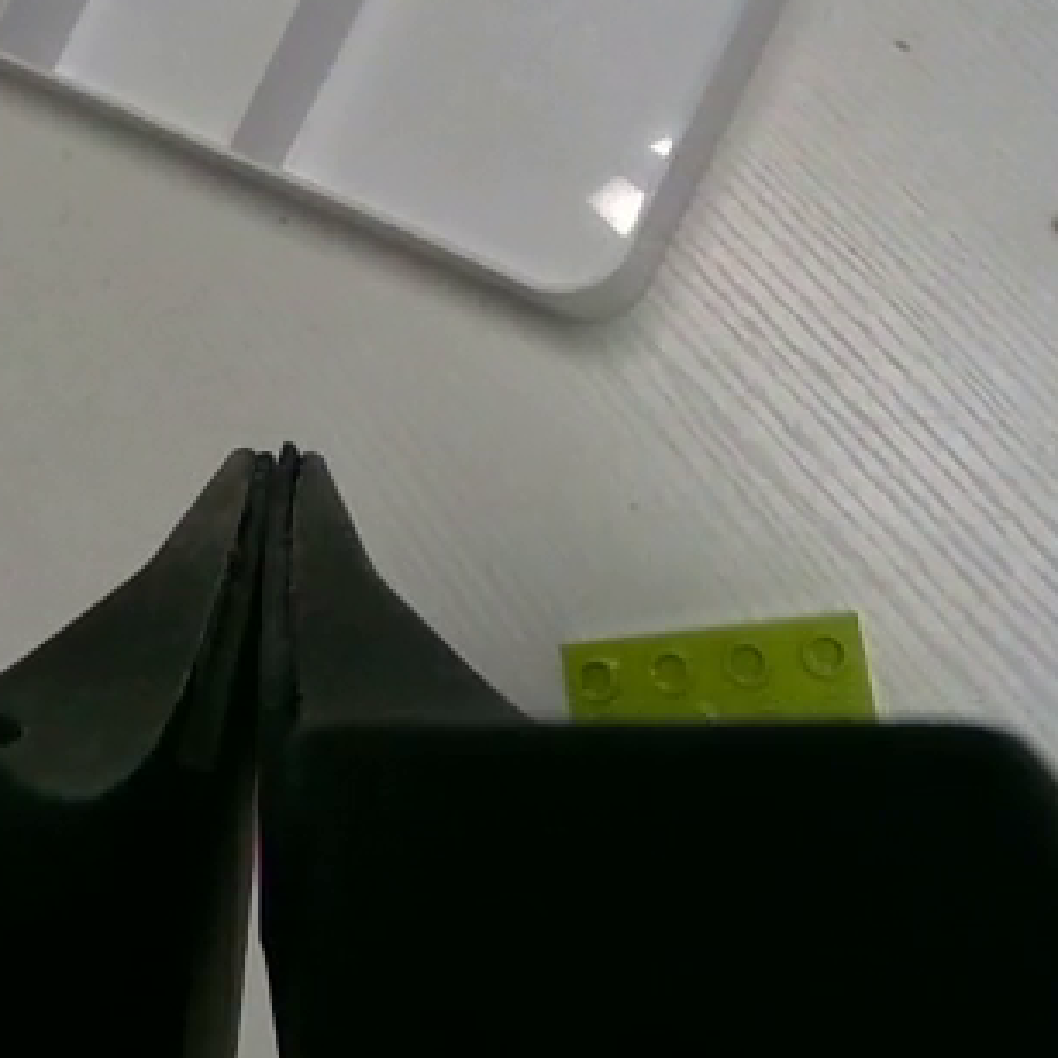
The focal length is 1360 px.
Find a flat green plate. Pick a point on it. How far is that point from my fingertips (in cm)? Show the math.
Where the fingertips would meet: at (277, 485), depth: about 14.9 cm
Flat green plate: at (721, 670), depth: about 28.6 cm
Forward = object depth - fingertip depth = 28.6 - 14.9 = 13.7 cm
Right of the fingertips: about 8.8 cm
Down from the fingertips: about 5.5 cm
Total distance = sqrt(forward^2 + right^2 + down^2) = sqrt(13.7^2 + 8.8^2 + 5.5^2) = 17.2 cm
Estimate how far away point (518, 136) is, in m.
0.341
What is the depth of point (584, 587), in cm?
31.8
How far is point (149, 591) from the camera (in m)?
0.103
